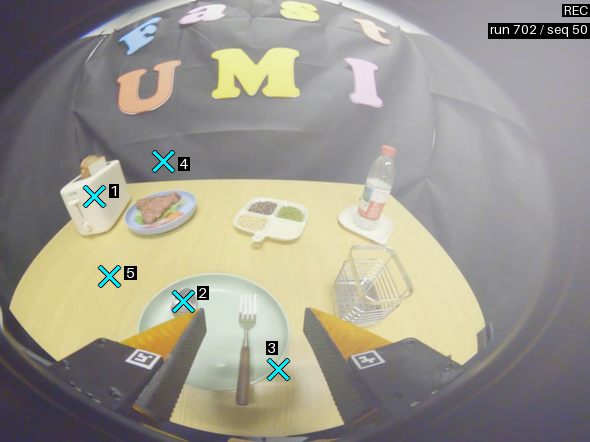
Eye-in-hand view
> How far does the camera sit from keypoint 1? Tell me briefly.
Keypoint 1 is at a depth of 27.1 cm.
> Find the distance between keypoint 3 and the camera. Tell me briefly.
Keypoint 3 is at a depth of 17.0 cm.
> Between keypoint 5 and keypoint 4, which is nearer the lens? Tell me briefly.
In the comparison between keypoint 4 and keypoint 5, the closer to the camera is keypoint 5.
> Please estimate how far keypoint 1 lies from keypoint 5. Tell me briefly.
The real-world distance between keypoint 1 and keypoint 5 is approximately 22.4 cm.
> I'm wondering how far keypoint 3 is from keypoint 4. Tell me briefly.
As the crow flies, keypoint 4 to keypoint 3 is 90.3 cm.
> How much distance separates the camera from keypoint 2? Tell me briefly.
Looking through the camera, keypoint 2 is about 22.9 cm away.
